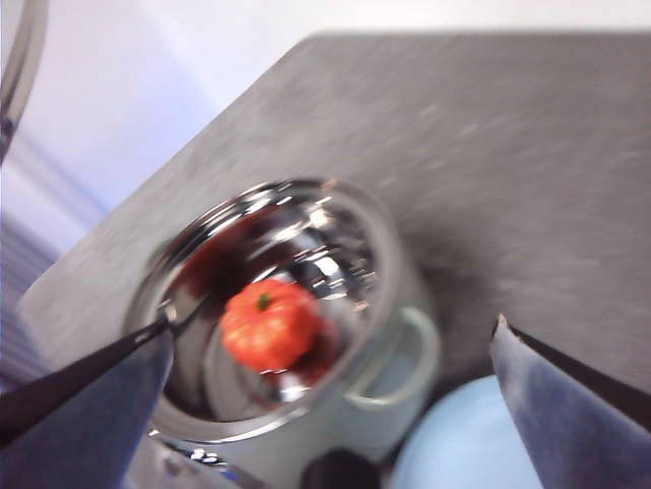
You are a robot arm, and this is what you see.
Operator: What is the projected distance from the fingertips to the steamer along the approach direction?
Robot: about 0.286 m
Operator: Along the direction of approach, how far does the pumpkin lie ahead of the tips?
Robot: about 0.198 m
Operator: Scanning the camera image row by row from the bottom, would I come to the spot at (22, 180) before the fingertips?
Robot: no
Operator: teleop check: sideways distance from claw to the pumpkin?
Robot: left: 0.049 m
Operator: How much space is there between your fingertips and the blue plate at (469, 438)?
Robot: about 0.080 m
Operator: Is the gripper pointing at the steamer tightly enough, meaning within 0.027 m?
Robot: no
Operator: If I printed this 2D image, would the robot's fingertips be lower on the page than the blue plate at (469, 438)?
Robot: no
